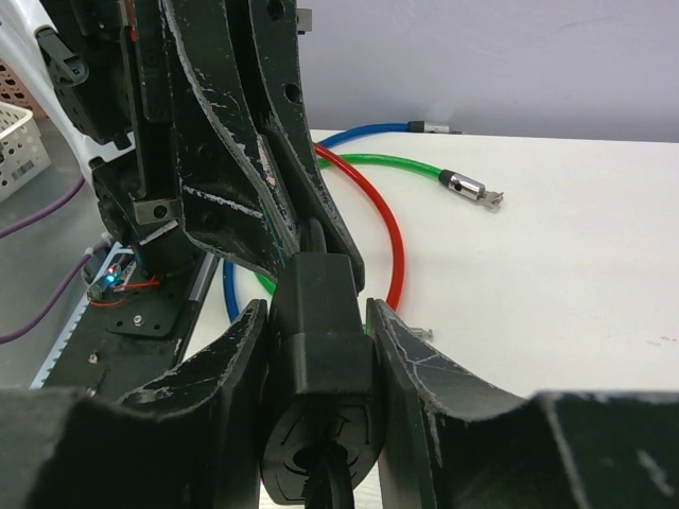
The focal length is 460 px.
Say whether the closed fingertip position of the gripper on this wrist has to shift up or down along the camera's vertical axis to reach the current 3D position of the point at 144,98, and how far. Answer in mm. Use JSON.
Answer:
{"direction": "up", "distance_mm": 77}

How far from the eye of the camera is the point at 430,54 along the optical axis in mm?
628

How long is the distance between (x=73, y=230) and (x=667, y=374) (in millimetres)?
655

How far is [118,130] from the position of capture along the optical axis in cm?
30.0

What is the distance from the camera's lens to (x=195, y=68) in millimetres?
159

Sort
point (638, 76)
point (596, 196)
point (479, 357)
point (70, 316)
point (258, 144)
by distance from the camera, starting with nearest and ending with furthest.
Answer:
point (258, 144) < point (479, 357) < point (70, 316) < point (596, 196) < point (638, 76)

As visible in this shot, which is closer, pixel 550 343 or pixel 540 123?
pixel 550 343

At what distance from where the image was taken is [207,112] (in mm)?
160

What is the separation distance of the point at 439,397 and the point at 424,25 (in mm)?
625

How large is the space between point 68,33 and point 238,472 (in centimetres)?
25.8

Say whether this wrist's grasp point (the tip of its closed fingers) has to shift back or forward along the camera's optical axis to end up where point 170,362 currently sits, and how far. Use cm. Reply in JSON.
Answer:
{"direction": "forward", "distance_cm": 28.3}

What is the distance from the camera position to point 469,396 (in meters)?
0.07

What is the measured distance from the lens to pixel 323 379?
0.319 ft

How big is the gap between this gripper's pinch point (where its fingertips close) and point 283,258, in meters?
0.02

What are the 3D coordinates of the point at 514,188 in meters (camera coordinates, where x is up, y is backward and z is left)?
(0.084, -0.588, -0.221)

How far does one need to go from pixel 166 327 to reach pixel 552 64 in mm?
587

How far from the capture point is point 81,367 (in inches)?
16.80

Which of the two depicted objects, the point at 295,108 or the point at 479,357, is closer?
the point at 295,108

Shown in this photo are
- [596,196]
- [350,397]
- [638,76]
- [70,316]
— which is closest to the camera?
[350,397]

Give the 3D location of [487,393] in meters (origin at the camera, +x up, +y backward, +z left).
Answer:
(-0.023, -0.075, -0.024)

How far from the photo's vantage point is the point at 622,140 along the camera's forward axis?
0.69 meters

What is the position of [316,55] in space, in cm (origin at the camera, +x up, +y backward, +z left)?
(28.1, -64.6, 3.3)

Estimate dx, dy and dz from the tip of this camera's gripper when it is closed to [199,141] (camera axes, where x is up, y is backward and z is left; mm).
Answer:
(63, -33, 50)

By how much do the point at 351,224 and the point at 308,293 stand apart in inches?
17.29

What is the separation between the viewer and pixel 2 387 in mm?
418

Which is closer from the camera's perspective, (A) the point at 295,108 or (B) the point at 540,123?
(A) the point at 295,108

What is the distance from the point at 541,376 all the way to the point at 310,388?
1.251ft
